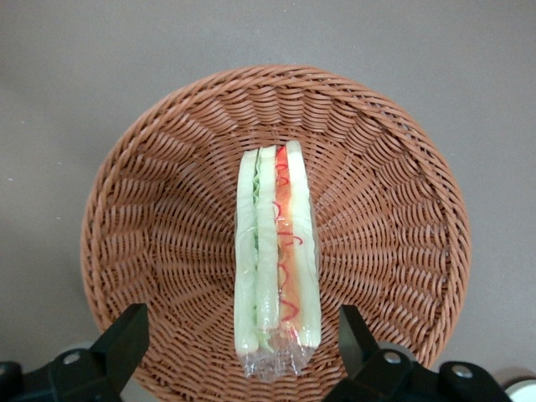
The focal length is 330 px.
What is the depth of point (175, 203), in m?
0.282
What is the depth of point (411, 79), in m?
0.276
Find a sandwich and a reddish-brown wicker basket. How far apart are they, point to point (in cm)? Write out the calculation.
Sandwich: pixel (277, 260), depth: about 18.9 cm
Reddish-brown wicker basket: pixel (167, 167), depth: about 26.9 cm
Difference across the image: about 10.9 cm
Depth difference = 26.9 - 18.9 = 8.0 cm
Total distance = sqrt(difference across the image^2 + depth difference^2) = sqrt(10.9^2 + 8.0^2) = 13.5 cm
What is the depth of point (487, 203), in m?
0.292
